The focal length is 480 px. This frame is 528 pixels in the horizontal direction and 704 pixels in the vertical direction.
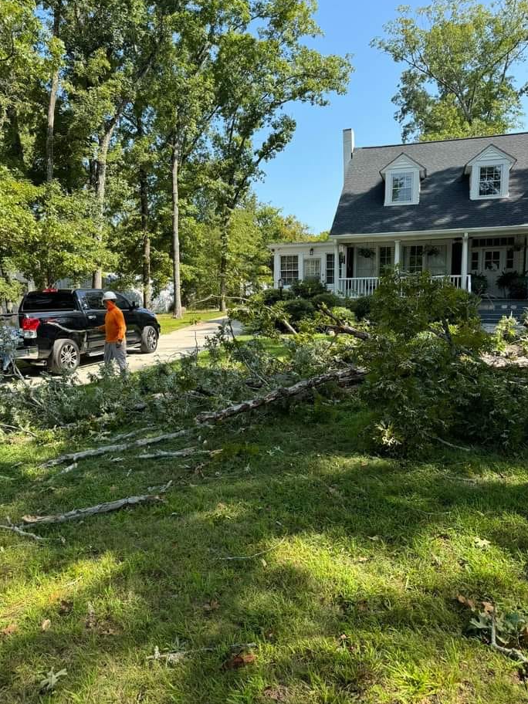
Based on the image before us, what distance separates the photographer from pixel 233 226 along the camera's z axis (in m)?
29.3

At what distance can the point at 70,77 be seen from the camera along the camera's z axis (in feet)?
64.7

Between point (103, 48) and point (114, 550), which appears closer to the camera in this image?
point (114, 550)

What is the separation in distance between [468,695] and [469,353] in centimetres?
352

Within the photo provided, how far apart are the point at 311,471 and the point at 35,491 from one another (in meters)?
2.27

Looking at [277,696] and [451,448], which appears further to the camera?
[451,448]

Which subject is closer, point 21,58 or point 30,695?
point 30,695

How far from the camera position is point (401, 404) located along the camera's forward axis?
4.20 m

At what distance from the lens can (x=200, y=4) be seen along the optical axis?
23232mm

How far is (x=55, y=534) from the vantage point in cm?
319

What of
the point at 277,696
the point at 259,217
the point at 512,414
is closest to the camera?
the point at 277,696

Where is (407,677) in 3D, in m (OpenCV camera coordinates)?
(0.58, 1.30, 1.93)

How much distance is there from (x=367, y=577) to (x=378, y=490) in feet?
3.60

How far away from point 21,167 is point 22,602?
2221cm

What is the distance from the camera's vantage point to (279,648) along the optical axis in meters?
2.10

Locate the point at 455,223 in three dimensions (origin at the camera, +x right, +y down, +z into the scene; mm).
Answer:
(7539, -5051, 18894)

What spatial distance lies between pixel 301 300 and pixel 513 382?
1174 centimetres

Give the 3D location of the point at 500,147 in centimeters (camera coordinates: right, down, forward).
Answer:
(1022, -882, 2075)

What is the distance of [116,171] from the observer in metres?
24.2

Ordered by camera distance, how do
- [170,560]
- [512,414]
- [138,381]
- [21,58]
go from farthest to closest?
[21,58]
[138,381]
[512,414]
[170,560]

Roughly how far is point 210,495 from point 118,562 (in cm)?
95

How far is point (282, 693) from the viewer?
1.88 m

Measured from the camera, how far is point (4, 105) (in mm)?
16097
